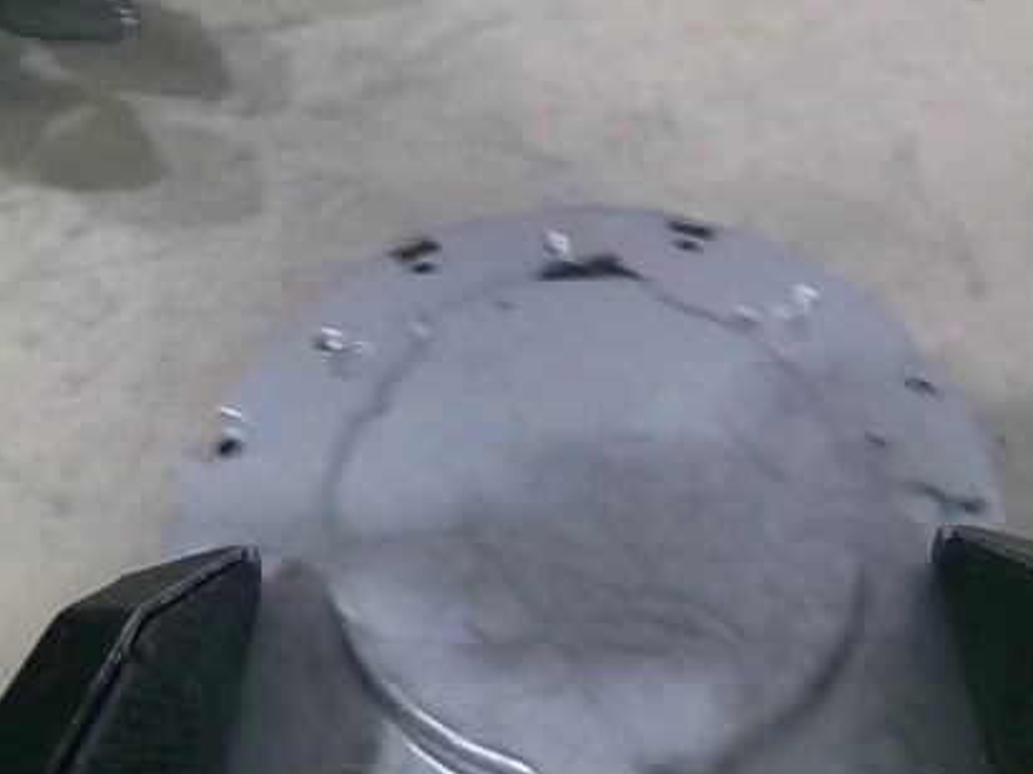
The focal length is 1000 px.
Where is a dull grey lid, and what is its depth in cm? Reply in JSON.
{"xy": [599, 534], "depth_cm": 10.1}
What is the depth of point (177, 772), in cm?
8.2
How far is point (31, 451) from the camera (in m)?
0.172
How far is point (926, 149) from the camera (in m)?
0.180
